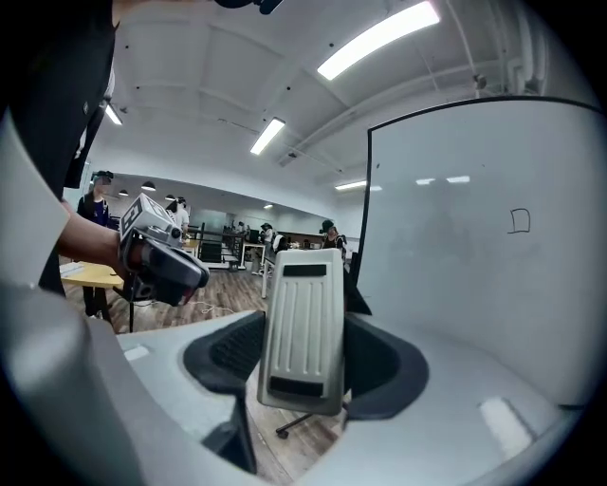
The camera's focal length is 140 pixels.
Is the point at column 234, row 184 at a shallower depth than the grey ribbed plastic eraser at column 301, row 324? (Y/N)
=> N
how far away is the point at column 244, row 250 from the camera in this shot
Use meters. Reply in plain English.
=> The point at column 244, row 250 has a depth from the camera of 5.18 m.
Tell me how much more distant the point at column 258, row 206 is than the point at column 217, row 269. Use meters. Reply in plain English.
=> How much farther the point at column 258, row 206 is than the point at column 217, row 269 from the camera: 1.06 m.
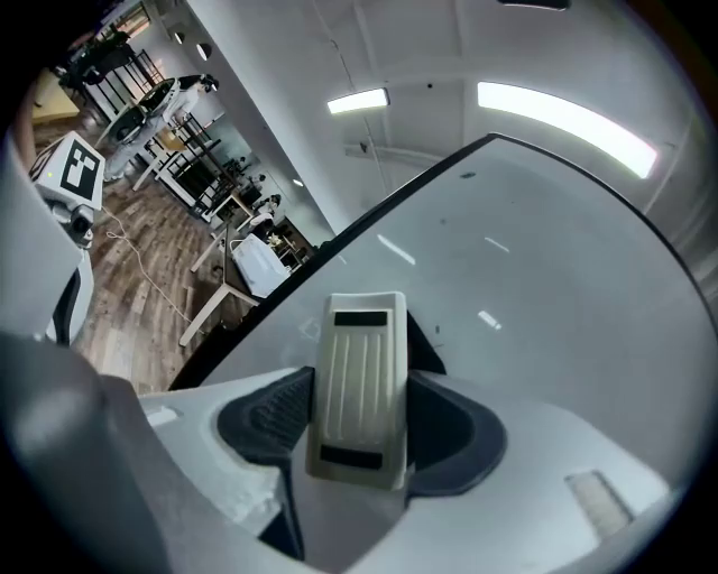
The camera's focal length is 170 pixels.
Is the point at column 330, row 173 at a shallower depth than the eraser at column 359, row 359? (Y/N)
=> N
how far away is the point at column 336, row 178 from the camera in this shot
Use meters. Reply in plain English.
=> The point at column 336, row 178 has a depth from the camera of 4.24 m.
Tell me how much more distant the point at column 264, row 266 is than the point at column 389, row 280. Use meters. Reply in plain English.
=> How much farther the point at column 264, row 266 is than the point at column 389, row 280 from the camera: 1.00 m.
